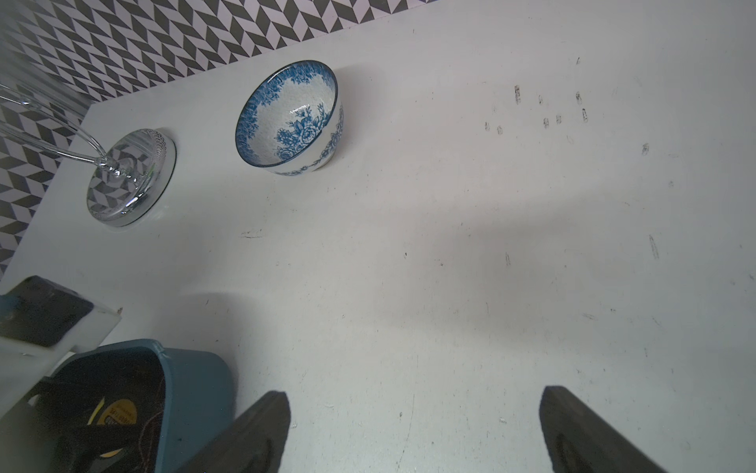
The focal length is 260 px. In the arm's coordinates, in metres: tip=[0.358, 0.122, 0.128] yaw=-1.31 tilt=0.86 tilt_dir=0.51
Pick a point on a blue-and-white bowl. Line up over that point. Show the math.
Blue-and-white bowl: at (286, 118)
Where the gripper would land: (445, 376)
Offset right in the image ≈ -0.166 m
Offset up in the image ≈ 0.257 m
Image right, in the arm's axes = (cos(yaw), sin(yaw)) = (cos(-1.31), sin(-1.31)) = (0.258, -0.966)
Image up, in the arm's axes = (-sin(yaw), cos(yaw)) = (0.966, 0.258)
Move = offset right · image right + offset up · image up = -0.166 · (0.258, -0.966) + 0.257 · (0.966, 0.258) = (0.205, 0.227) m
Goal = tip + move = (0.358, 0.122) + (0.205, 0.227) = (0.563, 0.349) m
Distance to move = √(0.205² + 0.227²) = 0.306 m
Lined up before moving (within 0.02 m)? 0.306 ≥ 0.02, so no
